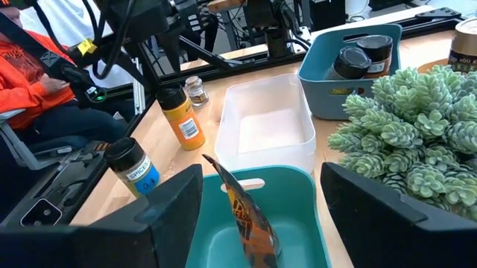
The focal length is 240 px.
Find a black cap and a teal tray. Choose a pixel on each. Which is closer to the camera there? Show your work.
Black cap: at (352, 64), depth ≈ 31.0 cm
Teal tray: at (285, 197), depth ≈ 25.0 cm
Comparison: 25.0 < 31.0
Answer: teal tray
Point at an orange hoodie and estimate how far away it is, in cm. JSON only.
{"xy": [24, 94], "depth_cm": 123.9}
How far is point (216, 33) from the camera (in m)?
2.085
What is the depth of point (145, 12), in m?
0.273
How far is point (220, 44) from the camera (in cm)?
226.0
